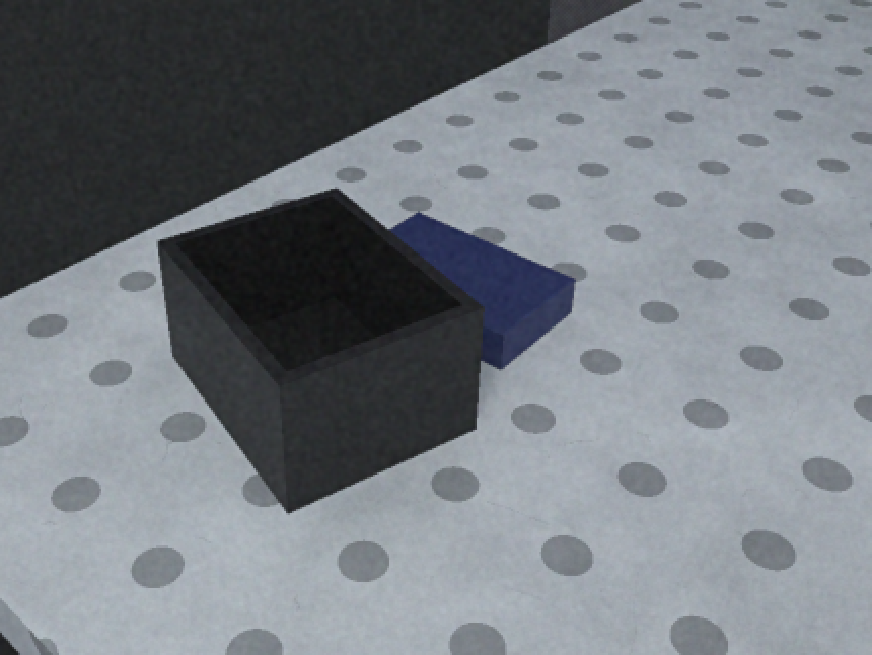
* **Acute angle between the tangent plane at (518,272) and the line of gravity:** 90 deg
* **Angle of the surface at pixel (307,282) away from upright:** 0 deg
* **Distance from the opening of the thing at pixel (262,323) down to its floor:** 5 cm
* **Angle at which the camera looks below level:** 37 deg
